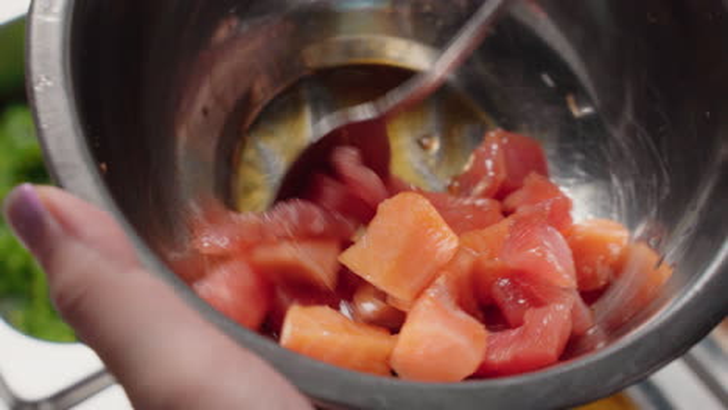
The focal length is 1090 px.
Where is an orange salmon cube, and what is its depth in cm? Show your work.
Location: (402, 247)
Edge pixels: (366, 280), (439, 215)
Size in pixels = sqrt((439 - 366)**2 + (280 - 215)**2) = 98 px
Physical size ~ 2.3 cm
Depth = focal length * physical size / size in pixels = 1090 * 2.3 / 98 = 25.6 cm
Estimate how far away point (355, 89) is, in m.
0.333
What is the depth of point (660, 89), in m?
0.298
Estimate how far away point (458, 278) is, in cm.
25.9
